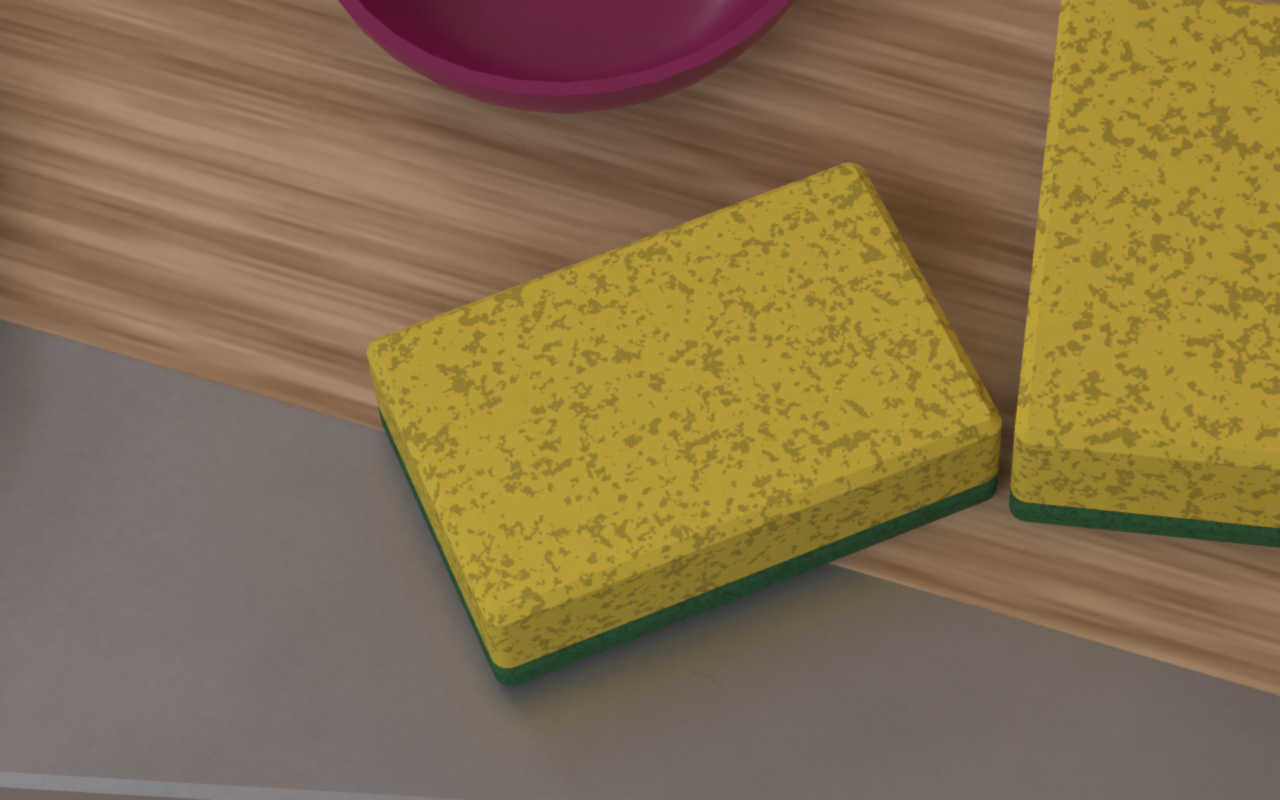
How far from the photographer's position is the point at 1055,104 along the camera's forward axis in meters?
0.66

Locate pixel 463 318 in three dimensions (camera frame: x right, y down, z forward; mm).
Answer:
(-31, -14, 649)

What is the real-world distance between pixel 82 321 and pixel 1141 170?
0.646 ft

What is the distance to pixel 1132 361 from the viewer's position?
633 millimetres

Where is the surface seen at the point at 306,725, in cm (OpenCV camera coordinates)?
(-5.8, 5.7, 63.9)

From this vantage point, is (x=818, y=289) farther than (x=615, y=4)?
No

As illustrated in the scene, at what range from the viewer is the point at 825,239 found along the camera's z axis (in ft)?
2.15

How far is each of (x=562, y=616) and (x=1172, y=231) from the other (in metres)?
0.13

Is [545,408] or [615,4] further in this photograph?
[615,4]

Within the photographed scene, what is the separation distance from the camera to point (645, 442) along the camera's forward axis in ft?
2.08

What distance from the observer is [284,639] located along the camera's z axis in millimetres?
647

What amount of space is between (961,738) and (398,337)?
4.76 inches

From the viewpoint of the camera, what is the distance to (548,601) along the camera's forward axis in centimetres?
62.1

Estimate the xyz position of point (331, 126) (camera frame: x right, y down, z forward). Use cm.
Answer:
(-5.9, -5.2, 70.4)

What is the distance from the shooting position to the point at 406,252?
2.257 ft

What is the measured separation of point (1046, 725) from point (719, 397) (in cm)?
8.0

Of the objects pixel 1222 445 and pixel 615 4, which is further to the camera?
pixel 615 4

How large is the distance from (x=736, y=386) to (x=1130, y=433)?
0.225 feet

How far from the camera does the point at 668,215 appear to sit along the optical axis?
2.262 feet

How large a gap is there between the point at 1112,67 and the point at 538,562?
141mm

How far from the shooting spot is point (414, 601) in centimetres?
65.0
